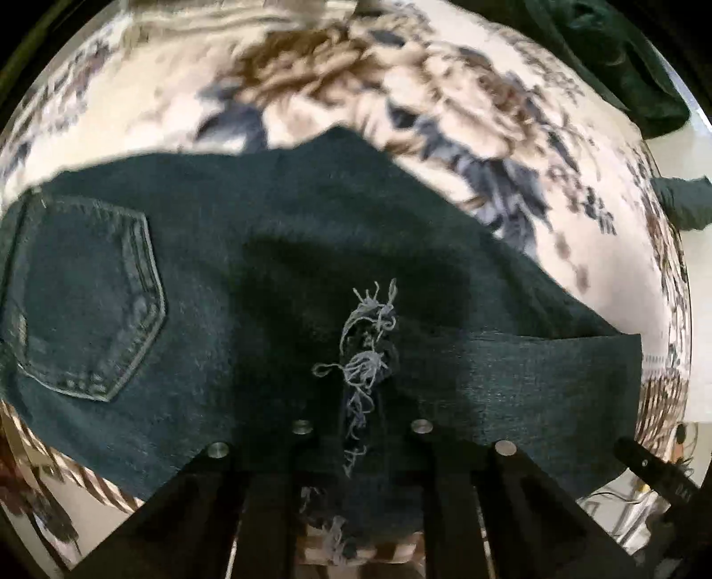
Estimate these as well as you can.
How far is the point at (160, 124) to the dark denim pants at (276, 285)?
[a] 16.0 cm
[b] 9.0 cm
[a]
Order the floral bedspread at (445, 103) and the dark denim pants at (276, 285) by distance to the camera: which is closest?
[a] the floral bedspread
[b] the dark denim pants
[b]
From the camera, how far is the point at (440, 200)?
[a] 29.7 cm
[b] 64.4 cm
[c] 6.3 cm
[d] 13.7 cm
[d]
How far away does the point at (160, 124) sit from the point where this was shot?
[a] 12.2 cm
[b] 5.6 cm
[a]
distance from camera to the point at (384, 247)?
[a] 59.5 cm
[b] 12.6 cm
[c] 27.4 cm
[b]
